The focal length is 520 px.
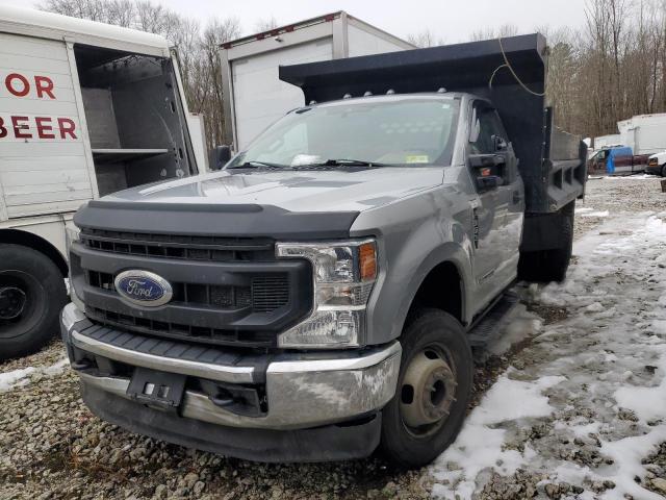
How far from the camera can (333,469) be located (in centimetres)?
262

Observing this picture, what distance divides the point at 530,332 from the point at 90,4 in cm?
3855

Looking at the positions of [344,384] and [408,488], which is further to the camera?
[408,488]

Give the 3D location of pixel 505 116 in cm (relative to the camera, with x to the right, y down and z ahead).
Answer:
(146, -113, 436)

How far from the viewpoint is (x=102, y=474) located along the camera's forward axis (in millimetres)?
2717

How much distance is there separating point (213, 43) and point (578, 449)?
39.6 metres

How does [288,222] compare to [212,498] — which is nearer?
[288,222]

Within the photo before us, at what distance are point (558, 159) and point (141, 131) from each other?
189 inches

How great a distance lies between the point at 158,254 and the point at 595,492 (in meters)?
2.22

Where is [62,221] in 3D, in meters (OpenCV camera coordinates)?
(-2.37, -0.25, 4.54)

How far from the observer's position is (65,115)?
4.65 m

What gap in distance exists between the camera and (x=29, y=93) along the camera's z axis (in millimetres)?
4410

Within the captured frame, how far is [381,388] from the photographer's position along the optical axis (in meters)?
2.06

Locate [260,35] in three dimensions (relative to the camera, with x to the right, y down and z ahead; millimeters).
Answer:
(-1105, -3268, 7891)

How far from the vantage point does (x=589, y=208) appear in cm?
1298

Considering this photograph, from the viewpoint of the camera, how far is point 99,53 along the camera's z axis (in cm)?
558

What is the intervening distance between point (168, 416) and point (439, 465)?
1.34 meters

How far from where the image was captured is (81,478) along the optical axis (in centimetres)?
269

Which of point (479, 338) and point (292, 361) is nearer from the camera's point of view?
point (292, 361)

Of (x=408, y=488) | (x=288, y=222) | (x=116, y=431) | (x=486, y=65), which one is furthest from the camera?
(x=486, y=65)

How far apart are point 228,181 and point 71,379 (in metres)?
2.18

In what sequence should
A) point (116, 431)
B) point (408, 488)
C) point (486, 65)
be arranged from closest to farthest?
1. point (408, 488)
2. point (116, 431)
3. point (486, 65)

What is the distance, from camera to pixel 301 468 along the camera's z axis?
2.65 meters
